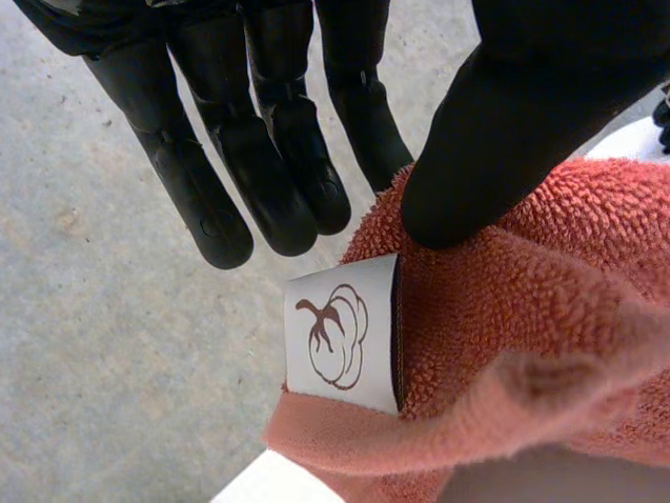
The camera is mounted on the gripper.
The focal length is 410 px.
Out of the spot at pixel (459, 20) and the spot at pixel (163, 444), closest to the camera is the spot at pixel (163, 444).
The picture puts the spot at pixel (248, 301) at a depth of 0.593 metres.
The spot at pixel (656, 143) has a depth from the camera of 0.602 metres.
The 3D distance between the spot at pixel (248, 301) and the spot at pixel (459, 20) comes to 0.624 metres.
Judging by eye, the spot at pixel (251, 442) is 0.577 metres from the camera.
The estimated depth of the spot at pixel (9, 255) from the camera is 0.509 metres.
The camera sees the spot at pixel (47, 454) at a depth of 0.504 metres.
